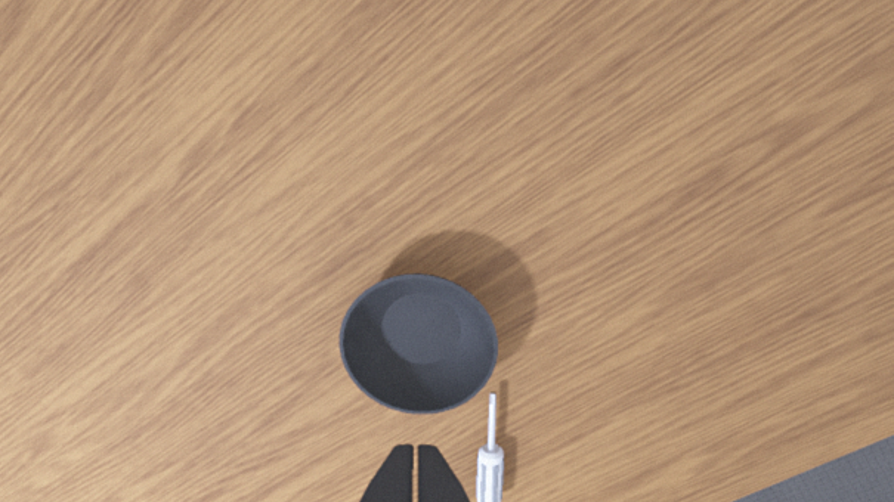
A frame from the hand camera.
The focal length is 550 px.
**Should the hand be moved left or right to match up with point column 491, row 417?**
Going by the photo, right.

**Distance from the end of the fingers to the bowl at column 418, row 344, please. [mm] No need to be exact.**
304 mm away.

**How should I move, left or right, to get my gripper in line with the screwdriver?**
Right, as far as I can tell.

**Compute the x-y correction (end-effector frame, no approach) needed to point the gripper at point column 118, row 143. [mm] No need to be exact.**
213 mm to the left and 31 mm up, roughly.

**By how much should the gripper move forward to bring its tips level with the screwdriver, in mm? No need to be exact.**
The screwdriver: 257 mm.

